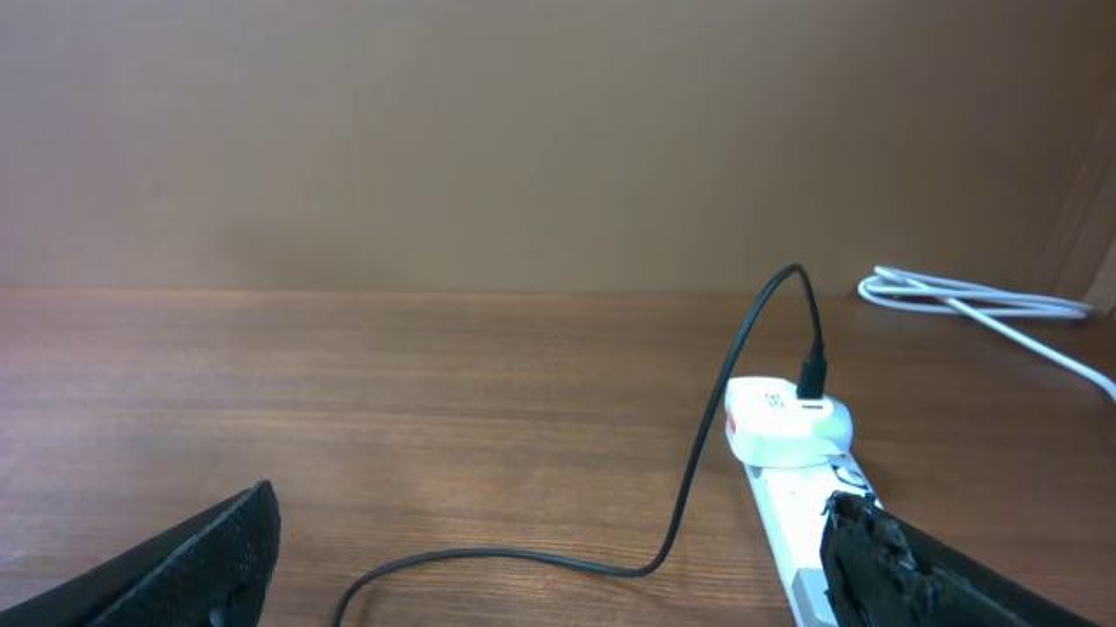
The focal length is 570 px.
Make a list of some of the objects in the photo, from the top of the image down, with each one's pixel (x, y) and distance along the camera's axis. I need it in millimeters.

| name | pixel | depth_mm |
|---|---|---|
| white cable | [886, 288] | 601 |
| white power strip | [794, 453] | 330 |

